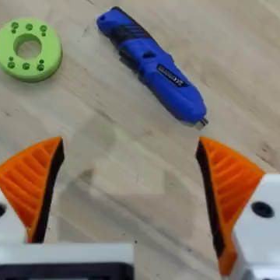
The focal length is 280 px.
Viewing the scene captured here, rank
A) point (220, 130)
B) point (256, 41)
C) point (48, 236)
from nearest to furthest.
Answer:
point (48, 236) < point (220, 130) < point (256, 41)

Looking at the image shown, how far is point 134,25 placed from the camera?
400mm

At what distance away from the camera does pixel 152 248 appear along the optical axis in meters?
0.398

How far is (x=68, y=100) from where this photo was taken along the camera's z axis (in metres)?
0.401

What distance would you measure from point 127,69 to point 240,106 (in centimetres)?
18.4

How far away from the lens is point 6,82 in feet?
1.267

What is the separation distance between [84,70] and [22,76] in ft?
0.287

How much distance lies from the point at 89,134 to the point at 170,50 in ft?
0.601

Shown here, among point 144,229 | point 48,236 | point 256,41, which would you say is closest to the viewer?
point 48,236

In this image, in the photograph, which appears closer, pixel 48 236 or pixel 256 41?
pixel 48 236

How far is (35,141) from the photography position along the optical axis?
15.13 inches

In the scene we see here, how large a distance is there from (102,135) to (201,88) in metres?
0.171

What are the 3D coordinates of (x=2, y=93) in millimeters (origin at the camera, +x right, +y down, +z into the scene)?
(-192, -65, 383)

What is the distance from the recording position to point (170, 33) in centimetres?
44.8

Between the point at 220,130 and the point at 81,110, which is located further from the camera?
the point at 220,130

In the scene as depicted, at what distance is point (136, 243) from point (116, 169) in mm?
105

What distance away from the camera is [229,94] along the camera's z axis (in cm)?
45.4

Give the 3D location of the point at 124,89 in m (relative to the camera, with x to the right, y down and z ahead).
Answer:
(-0.023, -0.074, 0.420)

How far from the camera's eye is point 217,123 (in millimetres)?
444

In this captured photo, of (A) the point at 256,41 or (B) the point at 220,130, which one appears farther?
(A) the point at 256,41

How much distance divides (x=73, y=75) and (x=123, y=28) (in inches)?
3.77

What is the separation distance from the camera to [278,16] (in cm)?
49.3

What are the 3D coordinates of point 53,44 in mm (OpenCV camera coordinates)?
(-120, -133, 388)
